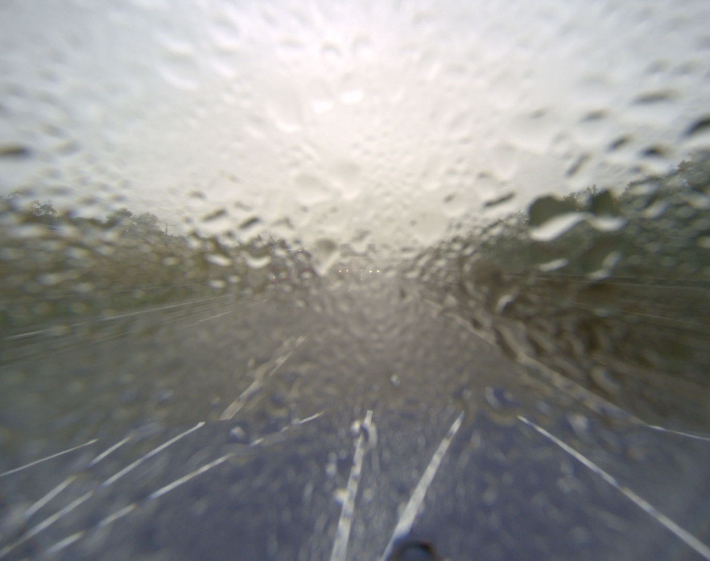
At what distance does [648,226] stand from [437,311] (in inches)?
1396

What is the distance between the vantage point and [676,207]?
25.9m

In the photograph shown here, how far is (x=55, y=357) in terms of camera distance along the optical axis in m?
5.99

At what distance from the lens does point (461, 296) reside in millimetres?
13403

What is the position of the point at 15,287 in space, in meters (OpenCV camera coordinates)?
(-15.19, 0.26, 13.62)

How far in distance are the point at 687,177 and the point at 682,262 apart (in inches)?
342

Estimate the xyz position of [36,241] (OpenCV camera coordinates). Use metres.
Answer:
(-19.93, -2.54, 18.83)

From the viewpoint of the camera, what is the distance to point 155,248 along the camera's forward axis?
2845 centimetres

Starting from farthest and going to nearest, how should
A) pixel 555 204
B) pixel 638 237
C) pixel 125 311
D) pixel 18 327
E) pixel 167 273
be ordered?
pixel 555 204 > pixel 638 237 > pixel 167 273 > pixel 125 311 > pixel 18 327

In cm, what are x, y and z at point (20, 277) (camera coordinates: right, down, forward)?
(-1595, -19, 1449)

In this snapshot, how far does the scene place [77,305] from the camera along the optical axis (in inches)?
539

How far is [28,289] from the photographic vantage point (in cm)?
1408

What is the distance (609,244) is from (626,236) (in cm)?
254

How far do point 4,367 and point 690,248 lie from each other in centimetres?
4325

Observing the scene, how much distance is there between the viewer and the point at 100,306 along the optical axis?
45.3 feet

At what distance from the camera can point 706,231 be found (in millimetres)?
23630

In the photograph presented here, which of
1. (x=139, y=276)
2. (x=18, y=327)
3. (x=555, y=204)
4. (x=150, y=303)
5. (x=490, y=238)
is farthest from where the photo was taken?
(x=490, y=238)

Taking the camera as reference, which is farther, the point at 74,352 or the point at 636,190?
the point at 636,190

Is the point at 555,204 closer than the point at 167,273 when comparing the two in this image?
No

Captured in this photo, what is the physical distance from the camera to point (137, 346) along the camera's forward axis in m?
6.69

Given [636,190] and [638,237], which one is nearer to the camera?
[638,237]

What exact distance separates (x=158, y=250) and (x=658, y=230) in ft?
167

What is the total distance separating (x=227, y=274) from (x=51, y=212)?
7952 cm
